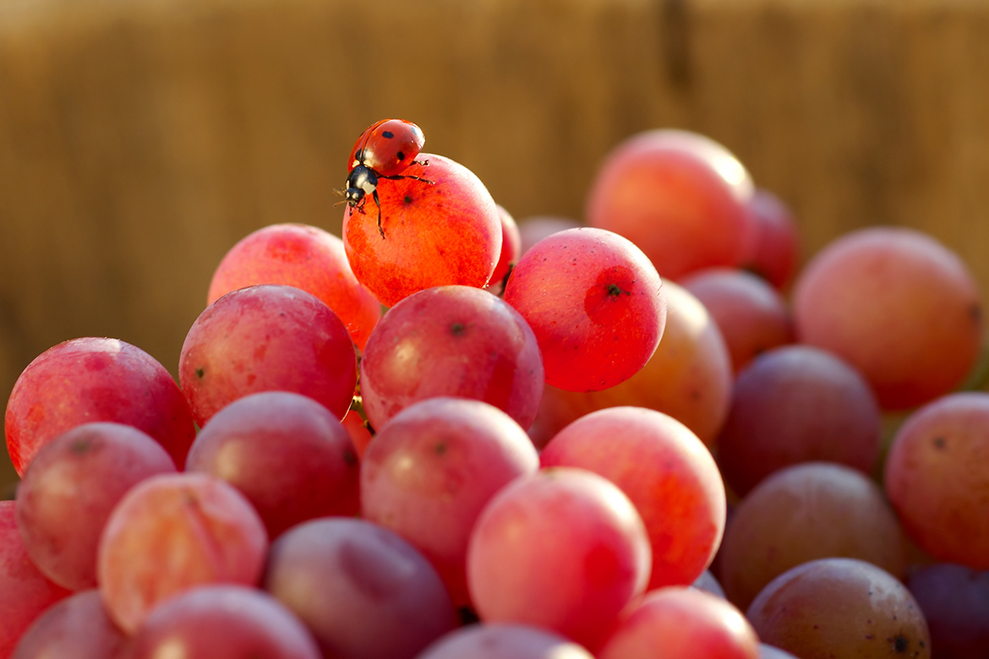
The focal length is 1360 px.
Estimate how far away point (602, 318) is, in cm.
11.2
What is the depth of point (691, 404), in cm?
15.3
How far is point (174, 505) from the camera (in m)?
0.092
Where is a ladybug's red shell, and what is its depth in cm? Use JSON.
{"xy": [388, 146], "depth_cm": 11.6}
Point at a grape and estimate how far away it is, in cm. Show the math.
Position in the image: (441, 477)
Opposite edges: (412, 542), (480, 403)
Size in pixels = sqrt((480 - 412)^2 + (542 - 403)^2) = 155 px
Physical size: about 1.1 cm
Distance = focal length * physical size / size in pixels = 1360 * 1.1 / 155 = 9.7 cm
